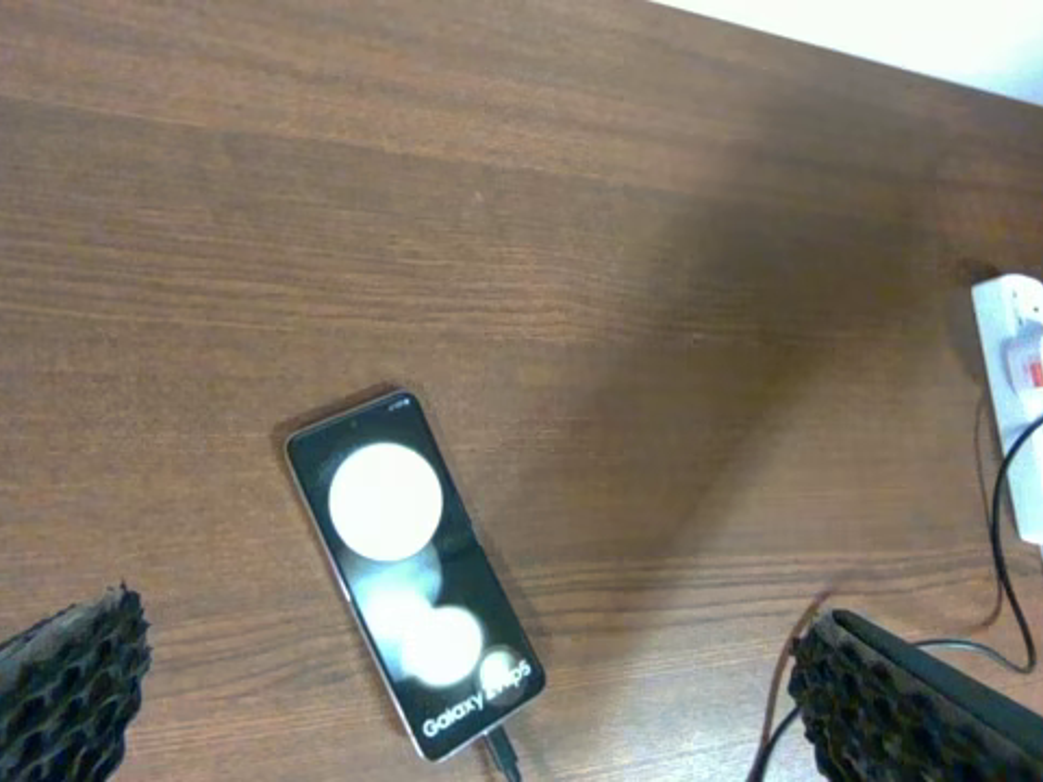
How far does the phone located at <420, 583> extend at its longest? (in metres)

0.165 metres

With the gripper opened to 0.029 metres, will the phone located at <420, 583> fit between the fingers? Yes or no?

No

